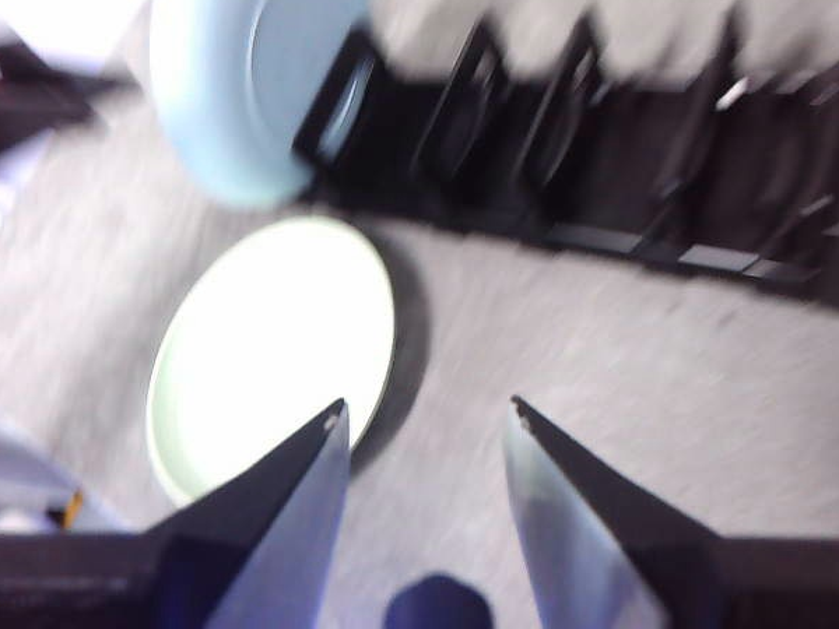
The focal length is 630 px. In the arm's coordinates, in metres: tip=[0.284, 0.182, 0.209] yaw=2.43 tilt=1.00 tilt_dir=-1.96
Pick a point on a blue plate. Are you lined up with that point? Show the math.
Blue plate: pixel (248, 31)
Spot straight below the gripper: (621, 558)
Offset right in the image ≈ -0.136 m
Offset up in the image ≈ 0.263 m
Image right, in the arm's axes = (cos(yaw), sin(yaw)) = (cos(2.43), sin(2.43)) = (-0.757, 0.653)
Image up, in the arm's axes = (-sin(yaw), cos(yaw)) = (-0.653, -0.757)
Move = offset right · image right + offset up · image up = -0.136 · (-0.757, 0.653) + 0.263 · (-0.653, -0.757) = (-0.069, -0.288) m
Goal = tip + move = (0.284, 0.182) + (-0.069, -0.288) = (0.215, -0.106) m
Distance to move = √((-0.069)² + (-0.288)²) = 0.296 m
Lined up (within 0.02 m)? 0.296 ≥ 0.02, so no
